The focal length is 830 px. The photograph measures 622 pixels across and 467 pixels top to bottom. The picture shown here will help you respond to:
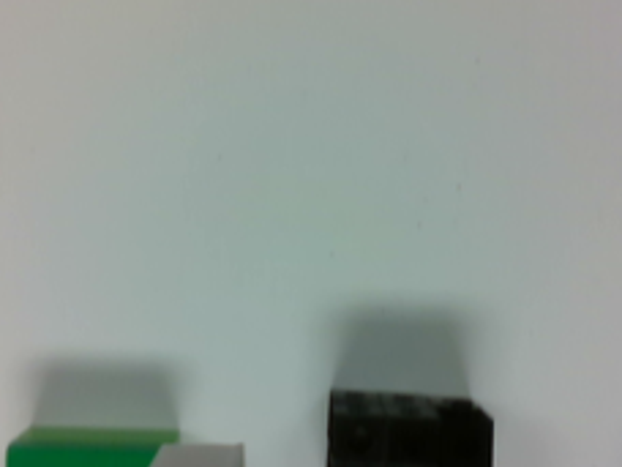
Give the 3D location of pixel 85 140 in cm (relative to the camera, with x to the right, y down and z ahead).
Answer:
(-8.8, -3.6, 32.5)

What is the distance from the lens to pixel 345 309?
33.2 cm

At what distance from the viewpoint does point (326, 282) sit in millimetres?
331

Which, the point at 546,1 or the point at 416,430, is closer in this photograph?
the point at 416,430

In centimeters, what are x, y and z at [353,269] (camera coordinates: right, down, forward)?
(1.7, 1.4, 33.1)

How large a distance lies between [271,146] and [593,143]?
0.13 meters

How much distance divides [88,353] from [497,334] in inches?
6.41

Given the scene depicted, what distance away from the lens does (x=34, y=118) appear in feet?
1.06

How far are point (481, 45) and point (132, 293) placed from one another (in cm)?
16.7

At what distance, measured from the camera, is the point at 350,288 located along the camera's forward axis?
33.2 cm

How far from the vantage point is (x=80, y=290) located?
1.075 ft

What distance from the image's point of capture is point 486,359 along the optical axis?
33.5 centimetres

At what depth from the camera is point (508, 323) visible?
335 mm

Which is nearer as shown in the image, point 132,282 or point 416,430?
point 416,430

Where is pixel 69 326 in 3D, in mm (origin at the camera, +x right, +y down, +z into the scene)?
(-95, 37, 328)

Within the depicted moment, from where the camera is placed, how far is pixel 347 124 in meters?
0.33

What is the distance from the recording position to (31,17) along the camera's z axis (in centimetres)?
32.3

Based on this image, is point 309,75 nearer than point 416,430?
No

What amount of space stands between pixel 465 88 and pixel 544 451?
0.15 metres

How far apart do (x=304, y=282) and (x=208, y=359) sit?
49 millimetres

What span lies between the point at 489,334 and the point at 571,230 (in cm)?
5.2
